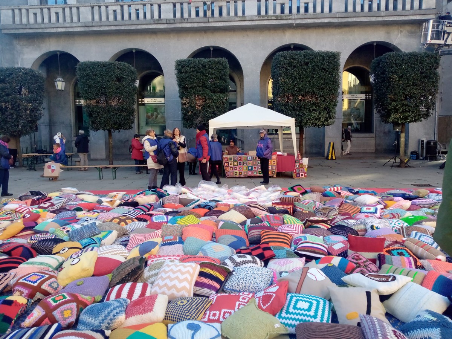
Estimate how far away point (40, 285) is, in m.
2.732
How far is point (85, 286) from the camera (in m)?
2.701
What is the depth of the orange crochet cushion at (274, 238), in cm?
370.7
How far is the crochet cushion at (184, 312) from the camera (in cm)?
239.8
